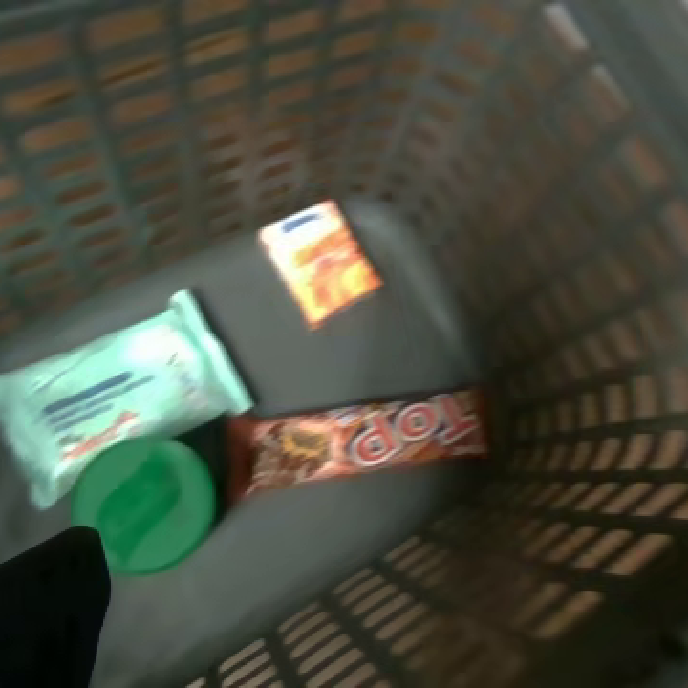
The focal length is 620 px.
the red wrapper seen at (364, 438) long side: 17 centimetres
the orange packet seen at (308, 241) width: 6 centimetres
width of the red wrapper seen at (364, 438) in scene: 4 centimetres
